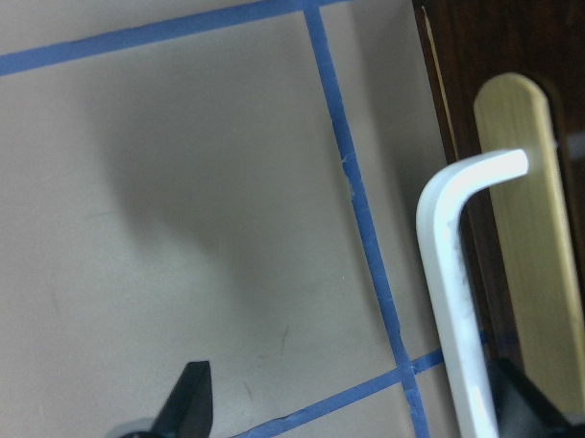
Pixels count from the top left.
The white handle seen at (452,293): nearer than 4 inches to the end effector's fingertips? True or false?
true
